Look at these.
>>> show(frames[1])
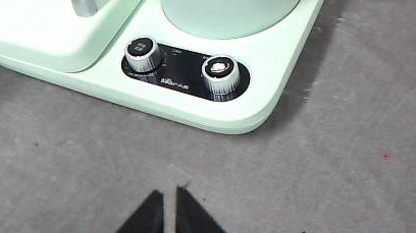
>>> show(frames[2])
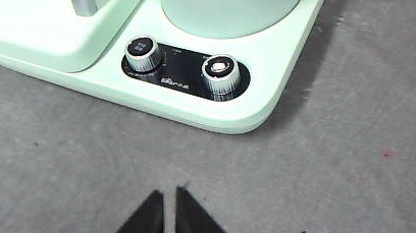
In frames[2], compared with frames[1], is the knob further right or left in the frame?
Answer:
right
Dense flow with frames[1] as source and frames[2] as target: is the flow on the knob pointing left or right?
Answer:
right
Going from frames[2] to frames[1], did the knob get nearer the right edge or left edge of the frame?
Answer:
left edge
